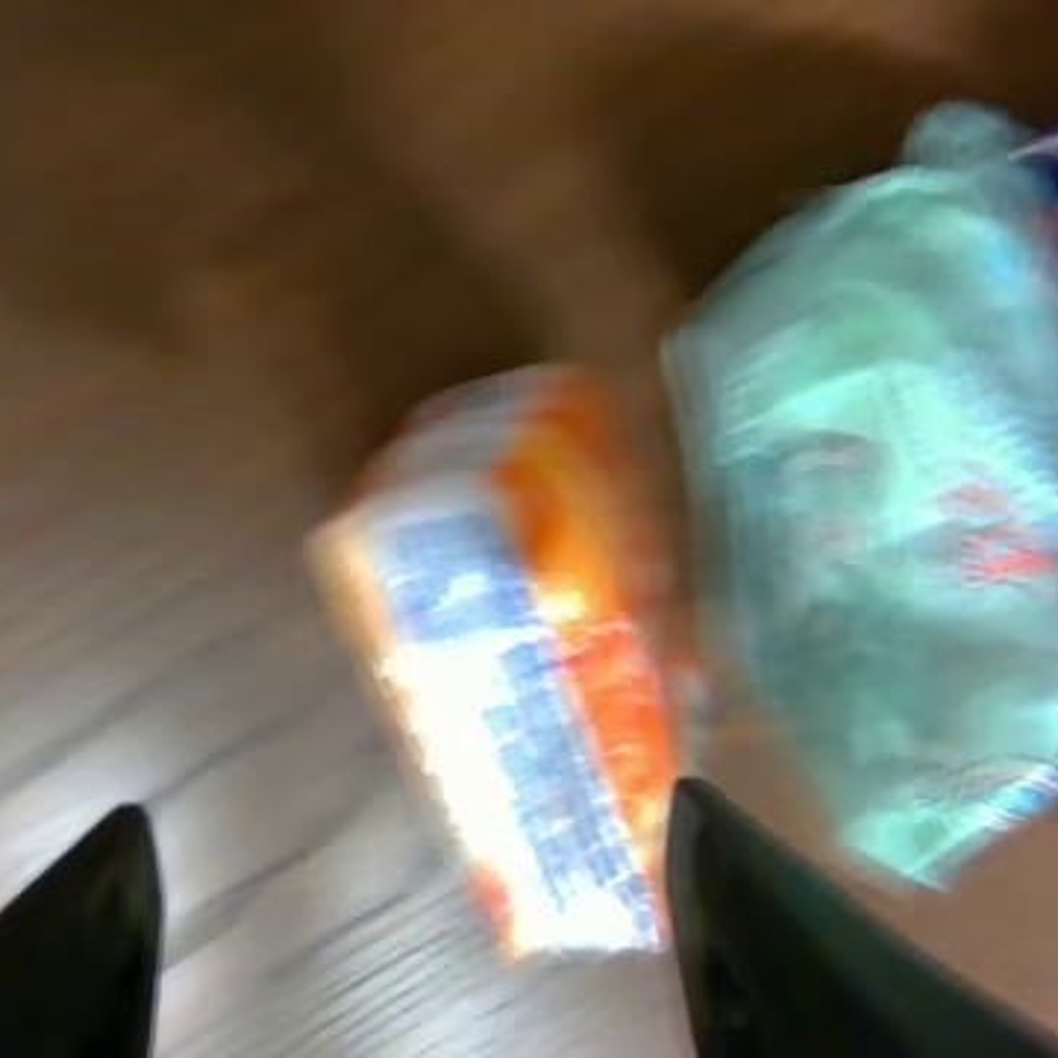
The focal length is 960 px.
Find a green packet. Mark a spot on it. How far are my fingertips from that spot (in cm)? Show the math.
Where the fingertips would meet: at (385, 874), depth ≈ 9.5 cm
Green packet: at (889, 424), depth ≈ 12.9 cm
Ahead = object depth − fingertip depth = 12.9 − 9.5 = 3.4 cm
Right of the fingertips ≈ 6.8 cm
Down from the fingertips ≈ -4.8 cm
Distance = √(ahead² + right² + down²) = √(3.4² + 6.8² + (-4.8)²) = 9.0 cm
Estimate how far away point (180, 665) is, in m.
0.160
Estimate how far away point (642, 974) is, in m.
0.199
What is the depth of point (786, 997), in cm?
6.6
